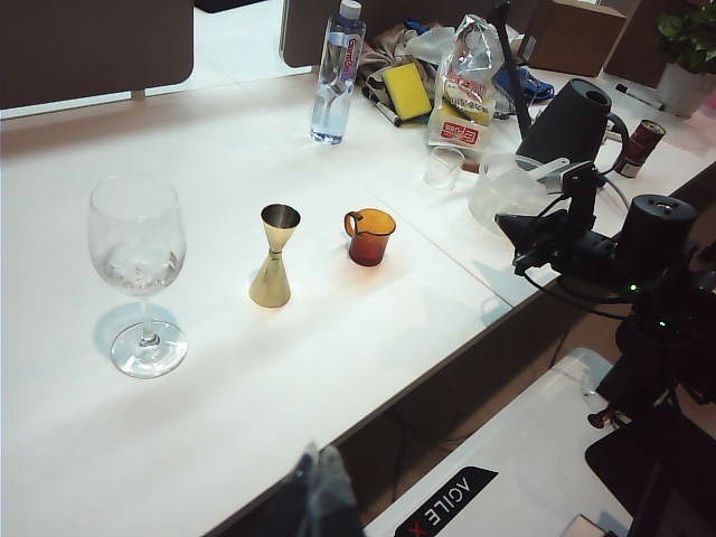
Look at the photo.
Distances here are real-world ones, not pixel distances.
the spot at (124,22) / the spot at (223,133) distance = 21.3 cm
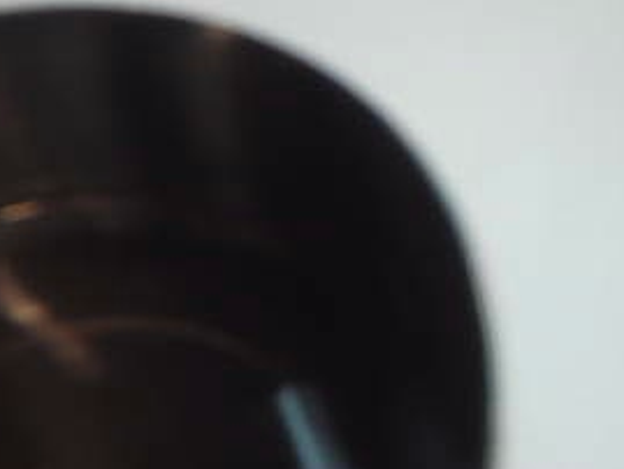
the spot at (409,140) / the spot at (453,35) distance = 3.3 cm
